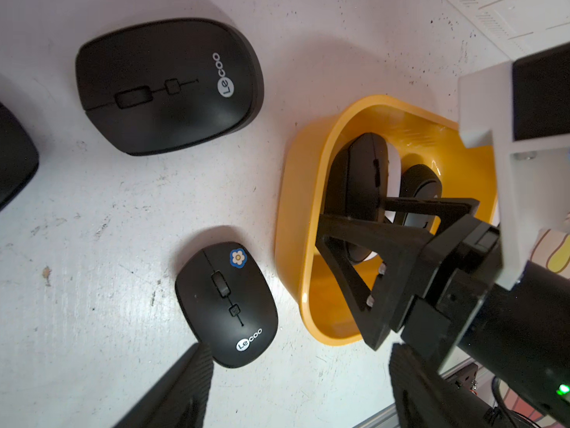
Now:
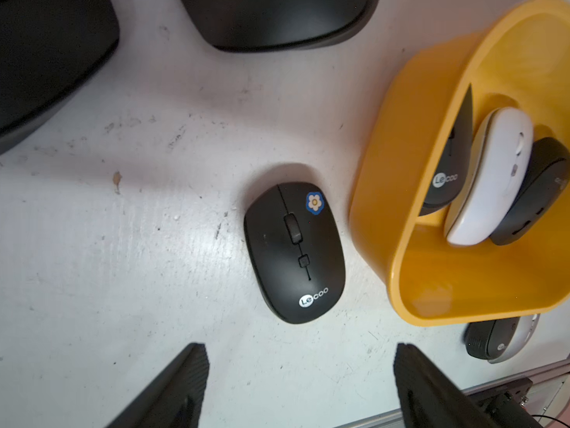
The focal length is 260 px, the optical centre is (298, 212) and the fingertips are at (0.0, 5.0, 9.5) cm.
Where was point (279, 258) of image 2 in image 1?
[211, 312]
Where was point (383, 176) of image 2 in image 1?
[290, 227]
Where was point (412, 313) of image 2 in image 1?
[329, 335]
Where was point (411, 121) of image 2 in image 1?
[301, 184]
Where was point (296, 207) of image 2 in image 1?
[221, 265]
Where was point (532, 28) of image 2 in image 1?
[374, 108]
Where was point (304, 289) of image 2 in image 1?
[239, 334]
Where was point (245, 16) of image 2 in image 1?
[155, 129]
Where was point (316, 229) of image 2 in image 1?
[242, 280]
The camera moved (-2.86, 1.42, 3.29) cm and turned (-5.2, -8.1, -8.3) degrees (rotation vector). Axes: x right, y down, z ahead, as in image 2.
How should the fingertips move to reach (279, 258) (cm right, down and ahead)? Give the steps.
Match in image 1: (211, 312)
Lens distortion: small
With the camera's turn undone = (211, 312) rotated by (5.2, 8.1, 8.3) degrees = (241, 273)
Disparity in x = 241 - 279 = -38 px
Pixels from centre = 241 - 298 = -57 px
Depth = (focal length · move right - pixels from centre · move ahead) / disparity = (260 · (-2.86) - (-57) · 3.29) / (-38) = (-743.6 - (-187.53)) / (-38) = -556.07 / (-38) = 14.6 cm
Right of the camera = (x - centre x) · depth / focal length = (279 - 298) · 14.6 / 260 = -1.1 cm
Down from the camera = (y - centre y) · depth / focal length = (258 - 212) · 14.6 / 260 = 2.6 cm
Offset = (right, down, depth) - fingertips = (-1.1, 2.6, 14.6) - (0.0, 5.0, 9.5) = (-1.1, -2.4, 5.1) cm
Between the fingers? no
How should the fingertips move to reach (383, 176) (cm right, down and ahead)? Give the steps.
Match in image 1: (290, 227)
Lens distortion: small
With the camera's turn undone = (290, 227) rotated by (5.2, 8.1, 8.3) degrees = (326, 205)
Disparity in x = 326 - 383 = -57 px
Pixels from centre = 326 - 298 = 28 px
Depth = (focal length · move right - pixels from centre · move ahead) / disparity = (260 · (-2.86) - 28 · 3.29) / (-57) = (-743.6 - 92.12) / (-57) = -835.72 / (-57) = 14.7 cm
Right of the camera = (x - centre x) · depth / focal length = (383 - 298) · 14.7 / 260 = 4.8 cm
Down from the camera = (y - centre y) · depth / focal length = (176 - 212) · 14.7 / 260 = -2.0 cm
Offset = (right, down, depth) - fingertips = (4.8, -2.0, 14.7) - (0.0, 5.0, 9.5) = (4.8, -7.0, 5.2) cm
Between the fingers? no
